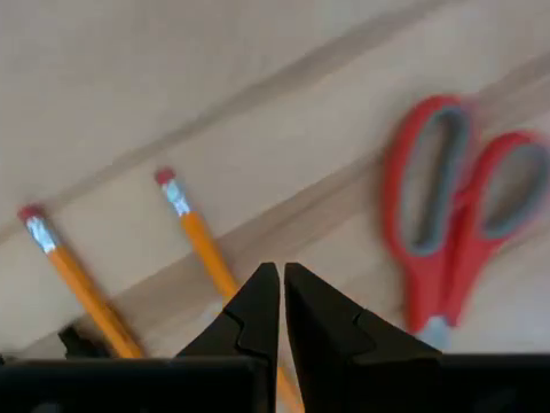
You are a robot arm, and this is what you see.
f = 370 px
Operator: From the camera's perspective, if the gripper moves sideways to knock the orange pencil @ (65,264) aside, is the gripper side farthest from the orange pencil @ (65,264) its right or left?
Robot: right
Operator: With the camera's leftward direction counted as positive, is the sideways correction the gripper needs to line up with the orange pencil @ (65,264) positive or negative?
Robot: positive
